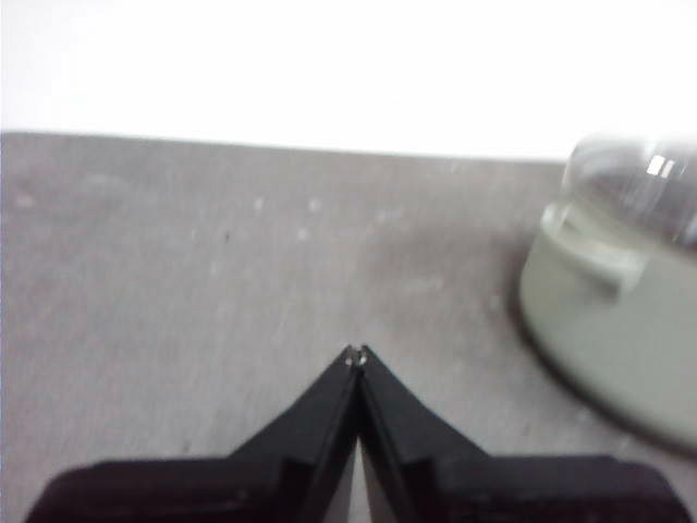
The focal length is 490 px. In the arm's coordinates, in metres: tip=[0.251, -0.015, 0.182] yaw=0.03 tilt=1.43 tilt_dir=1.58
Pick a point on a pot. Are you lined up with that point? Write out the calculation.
Pot: pixel (610, 328)
Where the gripper would land if lowered vertically: below the image
Error right in the image ≈ 0.172 m
Error up in the image ≈ 0.152 m
Image right, in the arm's axes = (cos(yaw), sin(yaw)) = (cos(0.03), sin(0.03)) = (1.000, 0.030)
Image up, in the arm's axes = (-sin(yaw), cos(yaw)) = (-0.030, 1.000)
Move = error right × image right + error up × image up = 0.172 × (1.000, 0.030) + 0.152 × (-0.030, 1.000) = (0.167, 0.157) m
Goal = tip + move = (0.251, -0.015) + (0.167, 0.157) = (0.418, 0.142) m
Distance to move = √(0.167² + 0.157²) = 0.229 m
Lined up (within 0.02 m)? 0.229 ≥ 0.02, so no
